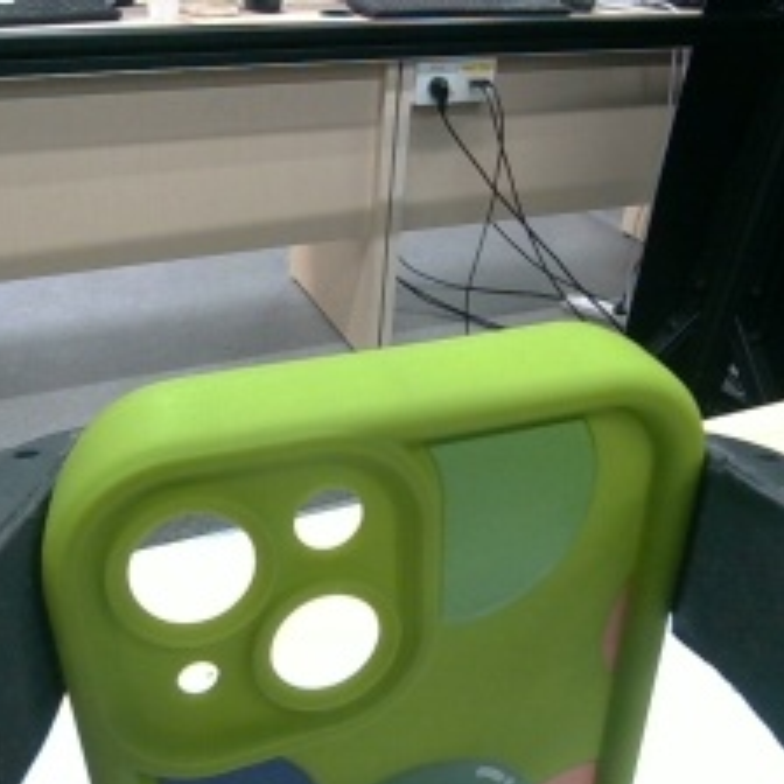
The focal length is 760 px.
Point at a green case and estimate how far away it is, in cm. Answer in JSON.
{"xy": [369, 680], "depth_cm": 8.8}
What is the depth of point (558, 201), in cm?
172.0
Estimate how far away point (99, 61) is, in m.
0.90
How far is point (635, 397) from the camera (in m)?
0.08
